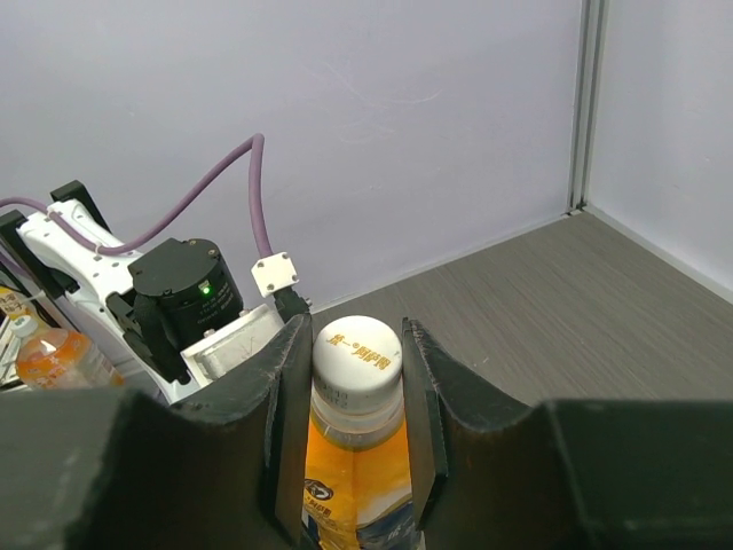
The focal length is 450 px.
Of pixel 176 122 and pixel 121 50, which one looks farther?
pixel 176 122

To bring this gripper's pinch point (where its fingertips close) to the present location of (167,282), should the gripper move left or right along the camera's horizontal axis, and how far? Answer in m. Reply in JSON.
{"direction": "left", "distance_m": 0.120}

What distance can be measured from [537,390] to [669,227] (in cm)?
40.3

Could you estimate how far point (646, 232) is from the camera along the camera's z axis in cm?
81.9

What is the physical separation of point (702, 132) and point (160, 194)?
825 mm

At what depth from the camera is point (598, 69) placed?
789mm

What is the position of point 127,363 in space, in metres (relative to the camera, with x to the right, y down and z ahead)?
(-0.442, 0.164, 0.818)

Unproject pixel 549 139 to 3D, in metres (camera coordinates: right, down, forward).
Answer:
(0.351, -0.263, 0.866)

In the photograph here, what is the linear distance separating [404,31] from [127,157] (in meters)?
0.46

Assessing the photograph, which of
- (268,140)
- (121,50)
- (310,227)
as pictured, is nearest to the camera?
(121,50)

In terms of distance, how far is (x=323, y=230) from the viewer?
0.83 m

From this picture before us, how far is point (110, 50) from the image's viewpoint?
582 millimetres

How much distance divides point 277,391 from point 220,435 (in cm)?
4.2

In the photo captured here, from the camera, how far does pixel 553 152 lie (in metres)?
0.89

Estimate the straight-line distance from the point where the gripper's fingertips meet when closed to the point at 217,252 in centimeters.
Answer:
17.2

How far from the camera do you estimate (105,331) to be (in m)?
0.79

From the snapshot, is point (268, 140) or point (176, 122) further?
point (268, 140)

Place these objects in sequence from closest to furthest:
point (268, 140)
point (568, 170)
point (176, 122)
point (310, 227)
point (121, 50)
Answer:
point (121, 50)
point (176, 122)
point (268, 140)
point (310, 227)
point (568, 170)

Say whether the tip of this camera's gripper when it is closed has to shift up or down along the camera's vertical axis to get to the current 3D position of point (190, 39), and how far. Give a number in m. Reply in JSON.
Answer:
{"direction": "up", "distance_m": 0.336}

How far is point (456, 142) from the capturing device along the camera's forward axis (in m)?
0.81

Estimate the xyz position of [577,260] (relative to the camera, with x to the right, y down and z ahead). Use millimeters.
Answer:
(377, -25, 803)

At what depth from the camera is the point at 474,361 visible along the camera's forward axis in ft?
2.22

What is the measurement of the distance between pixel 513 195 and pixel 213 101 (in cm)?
59.3

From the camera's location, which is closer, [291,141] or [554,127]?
[291,141]

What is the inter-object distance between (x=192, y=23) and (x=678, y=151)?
746mm

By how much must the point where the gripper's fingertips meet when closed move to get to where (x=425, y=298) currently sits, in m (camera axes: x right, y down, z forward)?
(0.106, 0.025, 0.660)

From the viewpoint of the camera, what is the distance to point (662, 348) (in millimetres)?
626
